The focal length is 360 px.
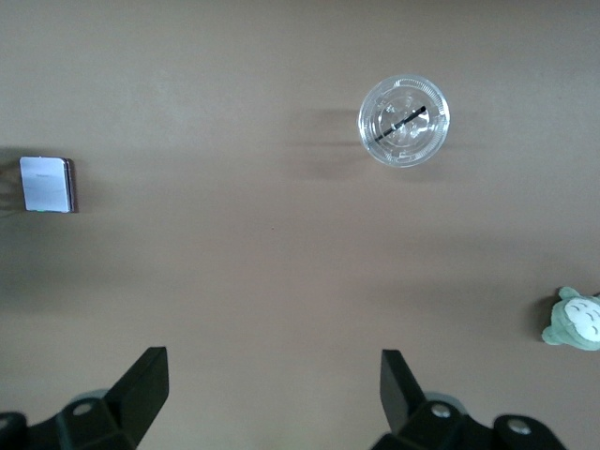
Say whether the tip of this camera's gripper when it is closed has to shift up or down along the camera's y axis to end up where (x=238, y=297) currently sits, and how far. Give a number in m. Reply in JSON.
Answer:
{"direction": "down", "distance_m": 0.058}

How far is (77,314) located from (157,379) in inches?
23.45

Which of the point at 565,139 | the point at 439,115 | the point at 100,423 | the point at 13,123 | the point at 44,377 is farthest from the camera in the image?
the point at 44,377

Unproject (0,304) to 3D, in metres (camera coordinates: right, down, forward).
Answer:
(-0.529, 0.136, 0.630)

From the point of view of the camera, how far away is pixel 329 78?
1.724 ft

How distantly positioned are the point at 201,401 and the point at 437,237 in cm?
49.6

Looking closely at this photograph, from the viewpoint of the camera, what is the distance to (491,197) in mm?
544

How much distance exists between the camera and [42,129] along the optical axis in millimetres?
566

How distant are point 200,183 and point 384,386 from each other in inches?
19.08

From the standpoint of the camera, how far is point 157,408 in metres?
0.140

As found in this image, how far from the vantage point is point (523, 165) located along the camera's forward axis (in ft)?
1.745

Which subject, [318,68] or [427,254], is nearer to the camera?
[318,68]

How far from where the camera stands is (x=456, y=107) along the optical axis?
0.522 meters

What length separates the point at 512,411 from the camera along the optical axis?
60.9cm

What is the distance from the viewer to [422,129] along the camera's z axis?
39.8 centimetres

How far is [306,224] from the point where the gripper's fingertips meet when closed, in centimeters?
41.1

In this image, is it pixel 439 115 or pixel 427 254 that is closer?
pixel 439 115

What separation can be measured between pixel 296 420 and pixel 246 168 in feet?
1.466

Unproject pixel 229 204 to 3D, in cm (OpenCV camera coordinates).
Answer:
(-11.5, -3.4, 57.1)

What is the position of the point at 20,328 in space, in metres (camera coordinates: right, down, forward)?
(-0.500, 0.181, 0.636)

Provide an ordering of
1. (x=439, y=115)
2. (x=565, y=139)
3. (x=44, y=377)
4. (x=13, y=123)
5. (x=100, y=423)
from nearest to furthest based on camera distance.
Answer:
(x=100, y=423) → (x=439, y=115) → (x=565, y=139) → (x=13, y=123) → (x=44, y=377)

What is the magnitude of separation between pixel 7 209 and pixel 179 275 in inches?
12.06

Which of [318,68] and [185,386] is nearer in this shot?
[318,68]

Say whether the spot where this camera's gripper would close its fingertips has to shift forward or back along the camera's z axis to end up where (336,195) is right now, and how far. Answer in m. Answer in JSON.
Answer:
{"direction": "forward", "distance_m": 0.394}

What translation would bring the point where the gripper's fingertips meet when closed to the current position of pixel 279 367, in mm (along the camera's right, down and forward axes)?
(-28, 183, 456)

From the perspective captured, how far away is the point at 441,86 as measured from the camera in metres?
0.518

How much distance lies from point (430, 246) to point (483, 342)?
0.188 metres
